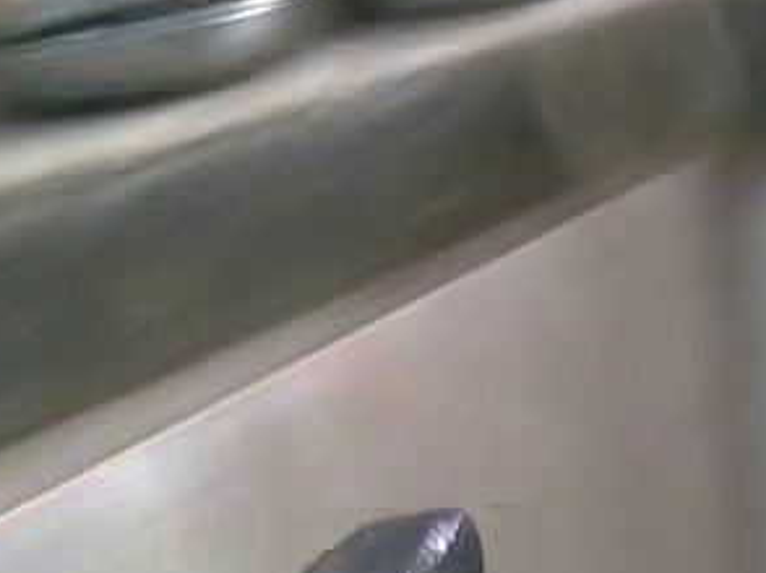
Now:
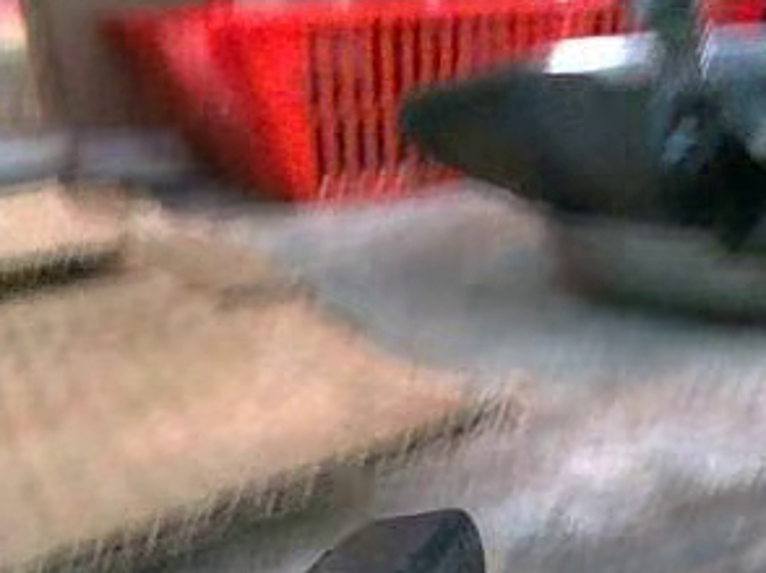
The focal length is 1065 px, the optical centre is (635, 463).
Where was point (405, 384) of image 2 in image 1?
out of view
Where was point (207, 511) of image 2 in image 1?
out of view
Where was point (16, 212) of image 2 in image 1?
out of view
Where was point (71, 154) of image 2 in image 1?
out of view
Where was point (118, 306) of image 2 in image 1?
out of view
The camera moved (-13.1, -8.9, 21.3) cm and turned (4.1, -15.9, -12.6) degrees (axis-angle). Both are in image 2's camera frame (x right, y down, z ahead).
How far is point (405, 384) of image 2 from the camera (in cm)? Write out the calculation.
In image 1: out of view, so can't triangulate
Depth by eye ≈ 22.8 cm
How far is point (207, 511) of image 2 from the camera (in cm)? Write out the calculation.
In image 1: out of view, so can't triangulate
Depth by eye ≈ 16.4 cm
